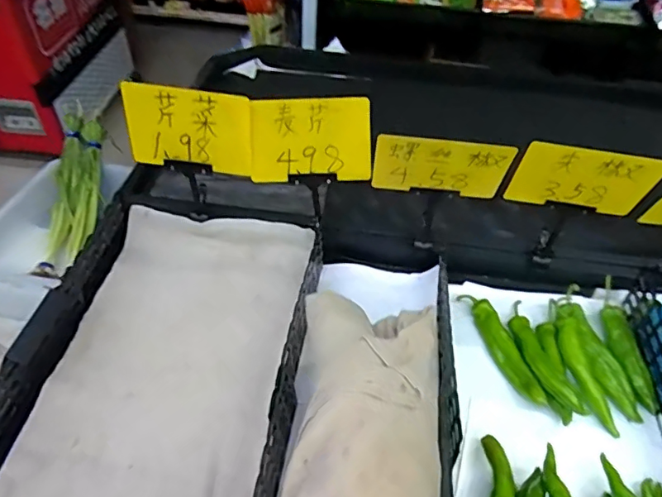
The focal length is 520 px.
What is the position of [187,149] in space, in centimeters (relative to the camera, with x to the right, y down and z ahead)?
(-24.4, -16.8, 88.7)

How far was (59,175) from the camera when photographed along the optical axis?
4.140ft

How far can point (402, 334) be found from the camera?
690 millimetres

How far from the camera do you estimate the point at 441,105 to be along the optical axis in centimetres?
166.6

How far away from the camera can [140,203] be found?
40.42 inches

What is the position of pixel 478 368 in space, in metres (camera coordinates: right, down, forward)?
(0.241, 0.195, 0.839)

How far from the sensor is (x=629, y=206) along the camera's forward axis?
2.699ft

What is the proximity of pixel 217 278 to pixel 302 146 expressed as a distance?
0.290 m

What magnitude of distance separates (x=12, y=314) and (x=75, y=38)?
5.214 ft

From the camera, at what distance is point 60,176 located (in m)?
1.262

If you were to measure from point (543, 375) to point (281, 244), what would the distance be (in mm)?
505

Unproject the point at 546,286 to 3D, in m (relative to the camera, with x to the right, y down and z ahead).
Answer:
(0.416, 0.073, 0.991)

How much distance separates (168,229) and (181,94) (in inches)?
10.76

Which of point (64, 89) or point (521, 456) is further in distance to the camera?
point (64, 89)

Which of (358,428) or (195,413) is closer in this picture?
(358,428)

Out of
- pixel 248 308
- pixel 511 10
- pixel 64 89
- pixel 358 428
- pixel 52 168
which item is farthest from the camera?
pixel 64 89

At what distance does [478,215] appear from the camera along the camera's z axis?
113.4 cm

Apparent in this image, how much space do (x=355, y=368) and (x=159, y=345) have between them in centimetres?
40.8

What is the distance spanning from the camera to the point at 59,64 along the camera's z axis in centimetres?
210.2

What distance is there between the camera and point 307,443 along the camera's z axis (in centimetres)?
56.3

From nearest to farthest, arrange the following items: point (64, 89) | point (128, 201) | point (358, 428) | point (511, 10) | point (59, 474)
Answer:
1. point (358, 428)
2. point (59, 474)
3. point (128, 201)
4. point (511, 10)
5. point (64, 89)

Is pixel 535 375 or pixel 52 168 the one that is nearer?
pixel 535 375

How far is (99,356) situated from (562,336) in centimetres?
75.5
